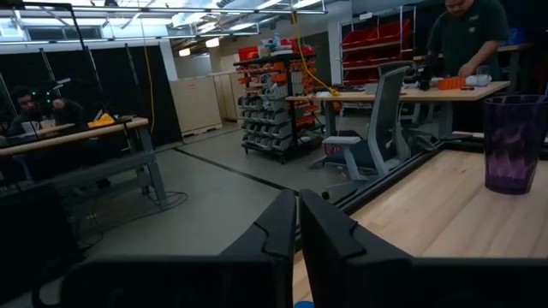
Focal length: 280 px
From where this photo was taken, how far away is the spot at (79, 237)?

The spot at (79, 237) sits about 86.8 in away.

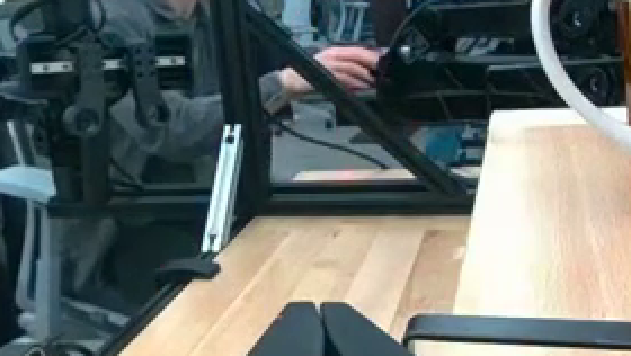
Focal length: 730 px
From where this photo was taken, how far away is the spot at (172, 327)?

The spot at (172, 327) sits about 23.0 in away.

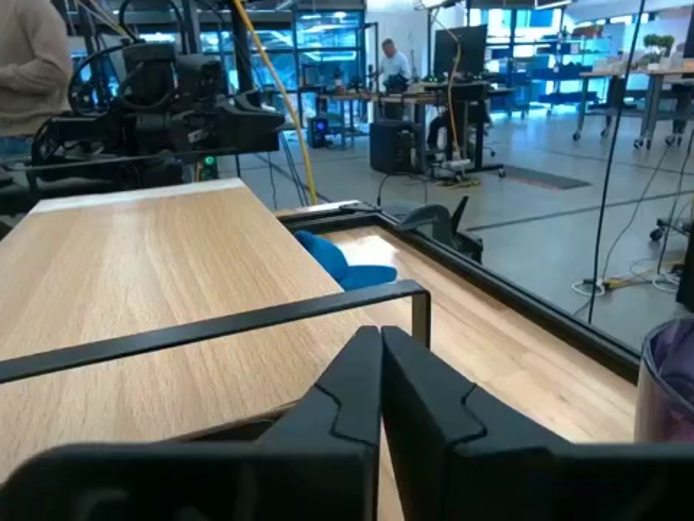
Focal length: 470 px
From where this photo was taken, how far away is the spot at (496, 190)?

The spot at (496, 190) sits about 153.7 in away.

